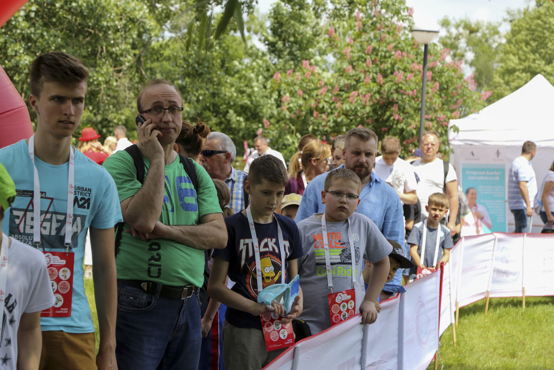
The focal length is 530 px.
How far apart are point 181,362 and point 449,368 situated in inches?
132

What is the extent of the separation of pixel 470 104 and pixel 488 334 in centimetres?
858

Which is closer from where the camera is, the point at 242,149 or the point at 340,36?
the point at 340,36

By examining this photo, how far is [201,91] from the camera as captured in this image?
1795cm

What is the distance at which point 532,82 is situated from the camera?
13336mm

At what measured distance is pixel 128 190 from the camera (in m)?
2.36

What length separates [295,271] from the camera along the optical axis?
9.47 ft

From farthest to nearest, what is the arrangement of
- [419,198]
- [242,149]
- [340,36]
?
[242,149]
[340,36]
[419,198]

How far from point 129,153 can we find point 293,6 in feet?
3.66

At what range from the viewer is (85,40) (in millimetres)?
14297

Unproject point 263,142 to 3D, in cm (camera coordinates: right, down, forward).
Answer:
(-26, -85, 1045)

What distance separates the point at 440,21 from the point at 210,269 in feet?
209

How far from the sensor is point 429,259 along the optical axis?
6.30 metres

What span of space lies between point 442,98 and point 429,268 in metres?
8.83

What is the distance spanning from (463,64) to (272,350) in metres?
13.2

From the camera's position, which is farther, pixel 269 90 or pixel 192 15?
pixel 269 90

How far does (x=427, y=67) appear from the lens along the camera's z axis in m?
13.7

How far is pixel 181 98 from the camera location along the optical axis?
2.59 metres

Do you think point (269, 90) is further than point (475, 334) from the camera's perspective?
Yes

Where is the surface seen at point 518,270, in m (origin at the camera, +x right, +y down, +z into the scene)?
(3.34, 1.18, 7.31)

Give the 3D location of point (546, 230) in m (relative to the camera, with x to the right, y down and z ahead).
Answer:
(4.51, 0.75, 8.85)

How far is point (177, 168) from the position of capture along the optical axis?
2.56 metres

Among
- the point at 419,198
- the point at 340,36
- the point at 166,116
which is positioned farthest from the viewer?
the point at 340,36
